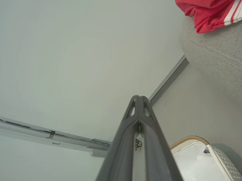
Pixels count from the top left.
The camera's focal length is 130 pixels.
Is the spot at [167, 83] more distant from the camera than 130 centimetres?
Nope
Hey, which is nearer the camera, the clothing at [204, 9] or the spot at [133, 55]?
The clothing at [204, 9]
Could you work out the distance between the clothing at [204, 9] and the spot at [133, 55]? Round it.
Around 45 centimetres
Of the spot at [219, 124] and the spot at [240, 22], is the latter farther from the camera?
Nope
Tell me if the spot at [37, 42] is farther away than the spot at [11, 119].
Nope
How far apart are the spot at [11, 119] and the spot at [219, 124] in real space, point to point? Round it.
Around 103 centimetres
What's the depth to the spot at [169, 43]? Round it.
Around 62 centimetres
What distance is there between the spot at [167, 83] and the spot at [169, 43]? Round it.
Around 27 centimetres
